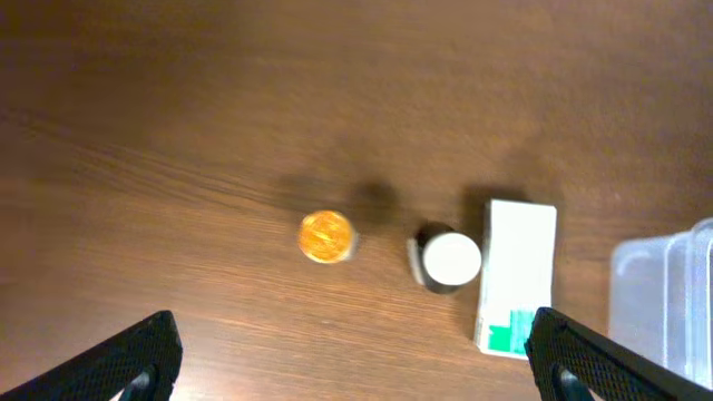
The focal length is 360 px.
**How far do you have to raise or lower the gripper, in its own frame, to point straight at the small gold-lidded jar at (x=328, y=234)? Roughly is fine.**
3 in down

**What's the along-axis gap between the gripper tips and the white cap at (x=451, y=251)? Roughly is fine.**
roughly 4 in

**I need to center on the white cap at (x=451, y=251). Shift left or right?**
right

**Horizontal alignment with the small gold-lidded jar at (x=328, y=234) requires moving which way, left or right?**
left

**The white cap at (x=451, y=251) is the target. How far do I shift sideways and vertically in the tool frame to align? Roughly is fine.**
2 in right, 2 in down

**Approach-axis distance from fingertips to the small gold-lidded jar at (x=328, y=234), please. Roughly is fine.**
roughly 7 in

